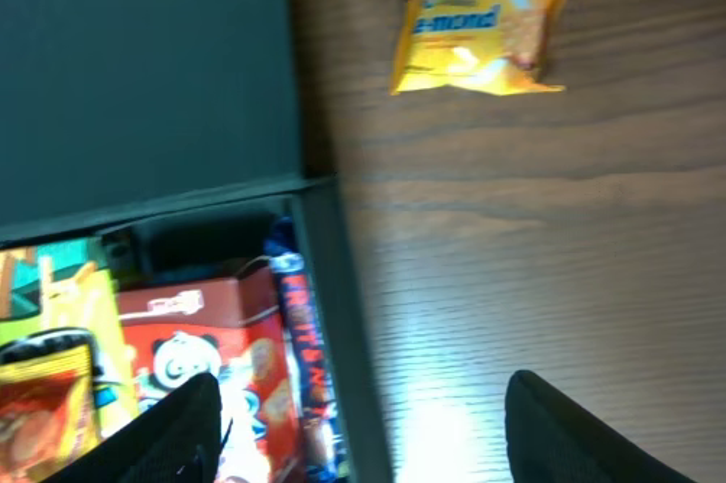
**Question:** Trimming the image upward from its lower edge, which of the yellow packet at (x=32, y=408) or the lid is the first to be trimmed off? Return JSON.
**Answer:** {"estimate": "the yellow packet"}

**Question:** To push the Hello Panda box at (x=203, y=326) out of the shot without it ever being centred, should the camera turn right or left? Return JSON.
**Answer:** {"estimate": "right"}

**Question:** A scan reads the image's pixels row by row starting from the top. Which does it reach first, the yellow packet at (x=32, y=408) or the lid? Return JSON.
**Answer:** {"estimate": "the lid"}

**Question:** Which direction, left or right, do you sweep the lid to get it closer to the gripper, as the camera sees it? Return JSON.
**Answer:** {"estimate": "right"}

